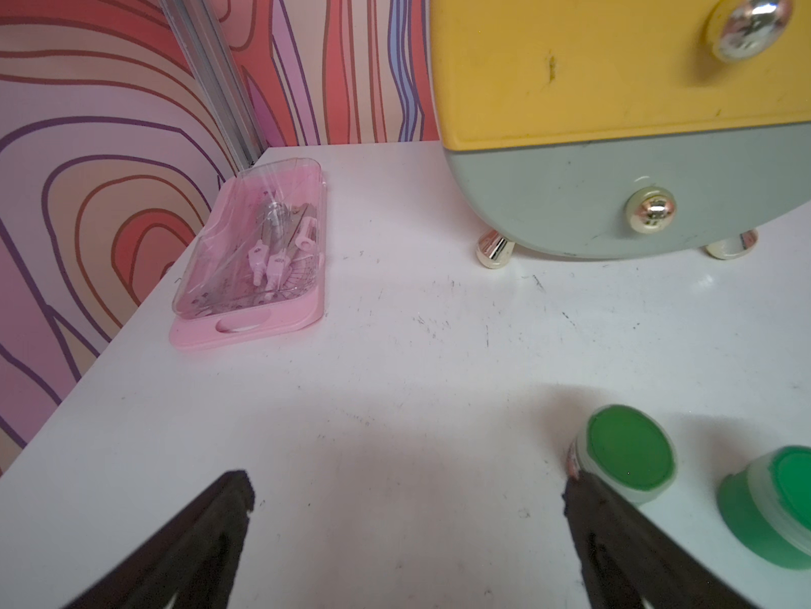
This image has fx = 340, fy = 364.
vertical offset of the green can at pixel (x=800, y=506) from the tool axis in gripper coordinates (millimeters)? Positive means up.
-27
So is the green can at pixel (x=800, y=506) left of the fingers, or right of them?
right
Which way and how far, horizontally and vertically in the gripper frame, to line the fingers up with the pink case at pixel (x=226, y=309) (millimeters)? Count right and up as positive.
-128, -28
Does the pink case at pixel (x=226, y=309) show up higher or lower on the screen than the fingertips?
higher
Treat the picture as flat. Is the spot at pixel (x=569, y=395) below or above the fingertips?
above
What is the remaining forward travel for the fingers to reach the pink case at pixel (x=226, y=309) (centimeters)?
15
